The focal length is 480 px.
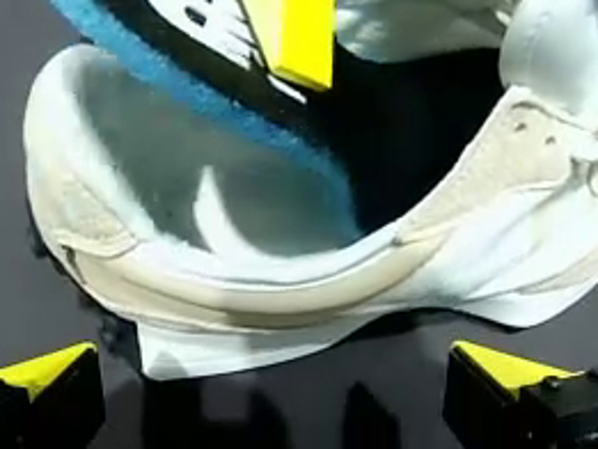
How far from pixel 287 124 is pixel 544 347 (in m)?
0.175

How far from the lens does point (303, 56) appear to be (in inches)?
3.58

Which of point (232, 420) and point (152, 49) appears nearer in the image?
point (152, 49)

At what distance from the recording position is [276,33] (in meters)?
0.088

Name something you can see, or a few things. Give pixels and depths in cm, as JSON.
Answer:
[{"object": "insole", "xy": [184, 33], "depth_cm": 7.3}]

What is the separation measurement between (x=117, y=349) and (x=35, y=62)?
6.54 inches

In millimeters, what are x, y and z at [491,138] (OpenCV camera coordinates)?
(45, -19, 106)

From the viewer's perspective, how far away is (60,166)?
0.293 feet

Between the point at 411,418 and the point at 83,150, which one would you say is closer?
the point at 83,150

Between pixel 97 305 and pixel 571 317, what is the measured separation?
213 millimetres

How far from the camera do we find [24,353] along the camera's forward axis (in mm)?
178

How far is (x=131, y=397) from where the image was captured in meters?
0.177

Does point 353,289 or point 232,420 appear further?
point 232,420

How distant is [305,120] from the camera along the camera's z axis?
0.094 meters

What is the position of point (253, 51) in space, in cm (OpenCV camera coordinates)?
(-0.9, -3.3, 8.9)

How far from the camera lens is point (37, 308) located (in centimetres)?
18.6

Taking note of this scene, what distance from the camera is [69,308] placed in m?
0.188

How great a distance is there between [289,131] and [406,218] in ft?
0.137
